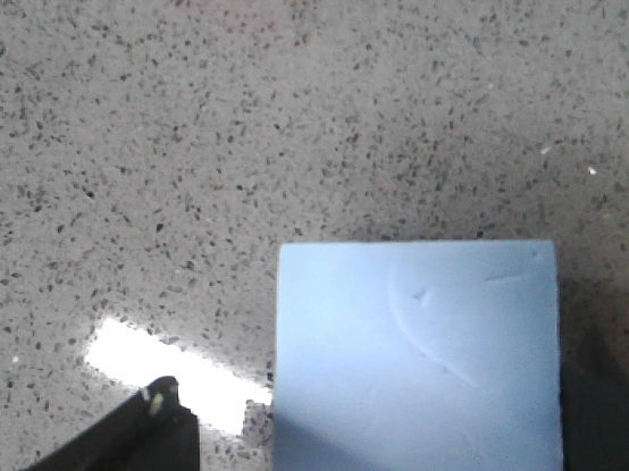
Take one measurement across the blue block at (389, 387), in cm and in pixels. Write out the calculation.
Real span ≈ 5.9 cm
Endpoints: (275, 387), (559, 387)
Apparent span = 559 - 275 = 284 px
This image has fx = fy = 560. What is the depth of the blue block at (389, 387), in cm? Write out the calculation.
Depth = focal length * real span / apparent span = 560 * 5.9 / 284 = 11.6 cm
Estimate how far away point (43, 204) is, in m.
0.186
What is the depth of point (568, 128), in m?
0.180
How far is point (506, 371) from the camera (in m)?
0.117
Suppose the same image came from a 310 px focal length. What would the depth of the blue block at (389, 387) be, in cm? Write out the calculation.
Depth = focal length * real span / apparent span = 310 * 5.9 / 284 = 6.4 cm
